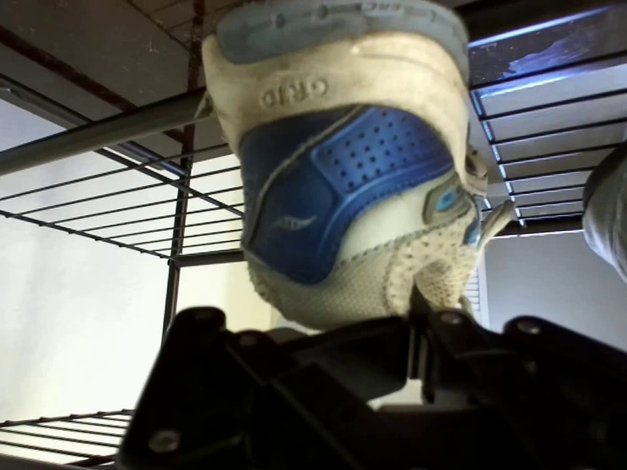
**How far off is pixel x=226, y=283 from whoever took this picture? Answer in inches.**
Around 48.3 inches.

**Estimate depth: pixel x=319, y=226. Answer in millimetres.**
Close to 131 millimetres.

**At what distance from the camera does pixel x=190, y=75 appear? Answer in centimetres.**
Its depth is about 47.5 centimetres.

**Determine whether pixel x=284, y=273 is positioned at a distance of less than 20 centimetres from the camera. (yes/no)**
Yes

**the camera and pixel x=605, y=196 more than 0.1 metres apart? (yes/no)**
Yes

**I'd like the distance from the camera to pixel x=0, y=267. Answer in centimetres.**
Around 74.6 centimetres.

